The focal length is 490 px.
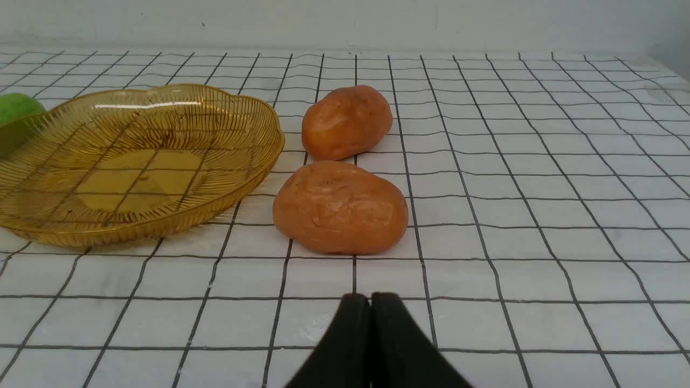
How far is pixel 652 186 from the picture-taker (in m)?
0.429

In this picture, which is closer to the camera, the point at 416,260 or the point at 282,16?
the point at 416,260

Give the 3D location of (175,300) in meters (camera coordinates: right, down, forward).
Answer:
(-0.115, 0.063, 0.312)

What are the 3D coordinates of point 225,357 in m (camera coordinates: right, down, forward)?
(-0.073, 0.087, 0.277)

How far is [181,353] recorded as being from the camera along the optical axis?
0.279 m

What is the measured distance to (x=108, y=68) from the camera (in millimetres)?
664

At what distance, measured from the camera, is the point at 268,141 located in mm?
432

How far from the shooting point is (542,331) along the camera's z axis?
0.293m

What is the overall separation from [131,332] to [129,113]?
26.0 centimetres

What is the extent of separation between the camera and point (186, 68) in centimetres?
66.3

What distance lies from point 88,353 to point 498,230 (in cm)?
28.5

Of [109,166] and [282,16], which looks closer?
[109,166]

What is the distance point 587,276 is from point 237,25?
0.582 meters

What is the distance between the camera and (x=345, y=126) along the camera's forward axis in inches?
16.05

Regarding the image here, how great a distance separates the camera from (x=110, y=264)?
1.115ft

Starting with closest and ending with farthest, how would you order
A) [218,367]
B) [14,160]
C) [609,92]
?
1. [218,367]
2. [14,160]
3. [609,92]

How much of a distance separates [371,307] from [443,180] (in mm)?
339

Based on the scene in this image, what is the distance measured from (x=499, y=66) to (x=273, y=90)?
1.040 feet

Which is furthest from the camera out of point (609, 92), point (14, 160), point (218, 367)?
point (609, 92)

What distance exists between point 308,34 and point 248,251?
453mm

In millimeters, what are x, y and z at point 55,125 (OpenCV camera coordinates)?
(-273, -70, 448)

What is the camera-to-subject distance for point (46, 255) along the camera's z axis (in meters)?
0.347
